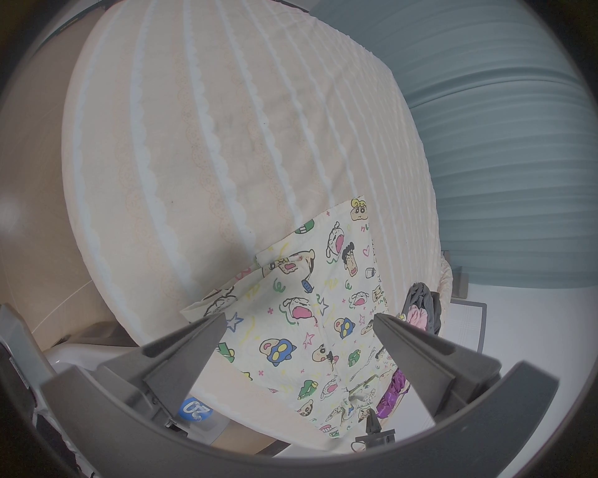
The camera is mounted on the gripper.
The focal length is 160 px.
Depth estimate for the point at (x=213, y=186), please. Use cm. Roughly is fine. 16
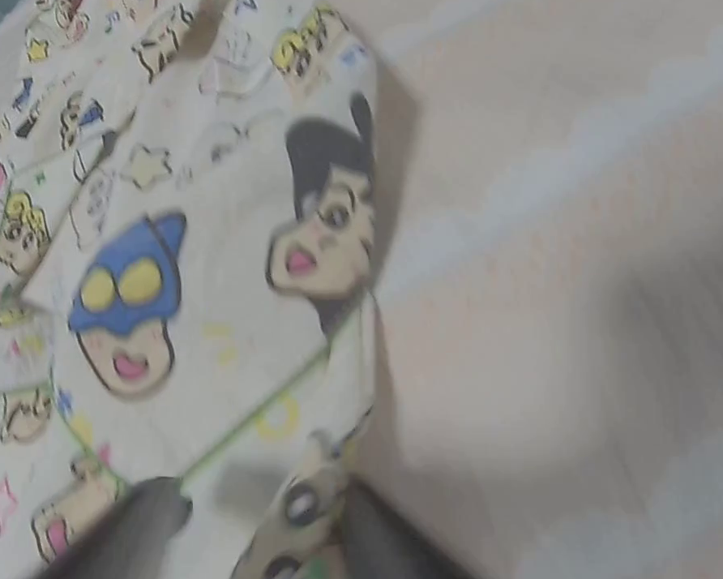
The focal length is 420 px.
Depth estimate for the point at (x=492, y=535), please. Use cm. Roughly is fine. 8
